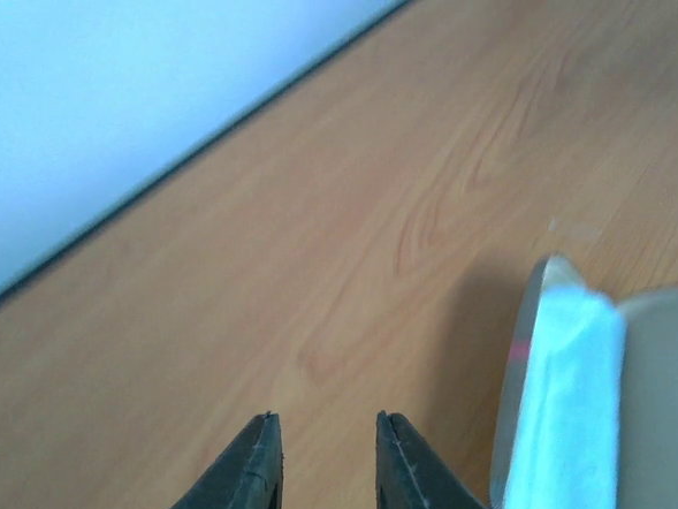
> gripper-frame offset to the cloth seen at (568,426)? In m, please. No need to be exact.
Shift 0.12 m to the right, 0.10 m down and 0.11 m forward.
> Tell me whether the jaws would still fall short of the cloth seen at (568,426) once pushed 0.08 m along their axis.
Yes.
